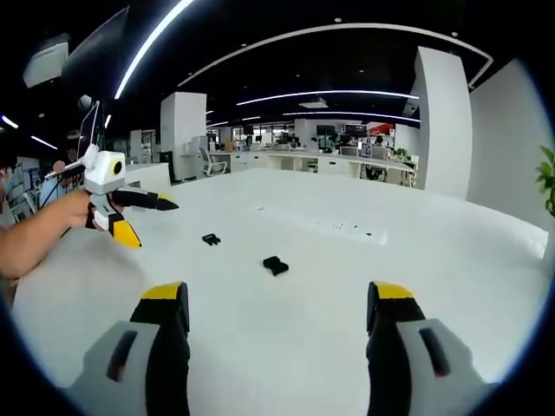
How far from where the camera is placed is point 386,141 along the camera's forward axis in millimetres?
4399

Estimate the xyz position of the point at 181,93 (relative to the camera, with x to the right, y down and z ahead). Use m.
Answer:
(-2.482, -2.983, 3.628)

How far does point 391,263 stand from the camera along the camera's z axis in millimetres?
201

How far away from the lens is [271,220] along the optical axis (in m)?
0.342

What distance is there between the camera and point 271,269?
204 millimetres

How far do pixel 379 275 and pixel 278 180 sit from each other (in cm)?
56.0

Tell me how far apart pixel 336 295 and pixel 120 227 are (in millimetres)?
271

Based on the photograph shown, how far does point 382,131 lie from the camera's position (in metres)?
4.368

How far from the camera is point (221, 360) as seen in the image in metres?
0.096

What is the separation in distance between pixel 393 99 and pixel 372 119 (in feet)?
3.096

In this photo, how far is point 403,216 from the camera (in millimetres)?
348

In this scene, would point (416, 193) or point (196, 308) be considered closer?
point (196, 308)

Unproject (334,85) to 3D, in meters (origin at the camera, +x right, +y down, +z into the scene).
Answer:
(1.403, -2.970, 3.583)

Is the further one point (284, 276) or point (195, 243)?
point (195, 243)

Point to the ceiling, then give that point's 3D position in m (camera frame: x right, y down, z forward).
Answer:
(286,52), at (0.175, -2.732, 2.368)

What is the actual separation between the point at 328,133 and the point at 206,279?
16.054 ft

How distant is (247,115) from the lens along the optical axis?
180.89 inches

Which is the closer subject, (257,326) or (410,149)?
(257,326)
